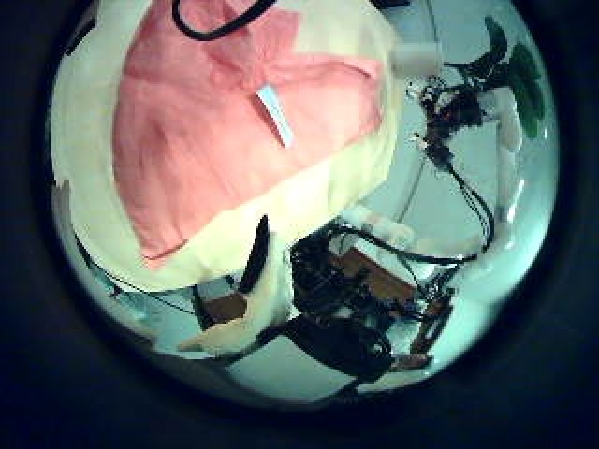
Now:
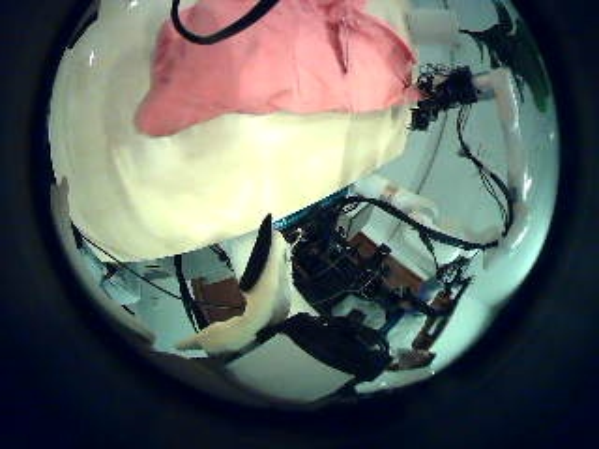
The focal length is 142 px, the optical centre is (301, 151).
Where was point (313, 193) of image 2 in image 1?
[304, 228]
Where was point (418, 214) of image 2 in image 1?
[396, 241]
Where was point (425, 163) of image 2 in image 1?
[411, 181]
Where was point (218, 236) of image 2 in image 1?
[230, 267]
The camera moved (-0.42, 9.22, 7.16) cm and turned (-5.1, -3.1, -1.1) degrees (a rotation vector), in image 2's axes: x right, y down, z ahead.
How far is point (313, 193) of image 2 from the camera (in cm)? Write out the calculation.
Same point in image 1: (304, 228)
Lens distortion: too large to triangulate
Estimated depth ≈ 33.1 cm
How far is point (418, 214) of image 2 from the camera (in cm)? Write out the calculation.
Same point in image 1: (396, 241)
Lens distortion: too large to triangulate
Estimated depth ≈ 31.9 cm
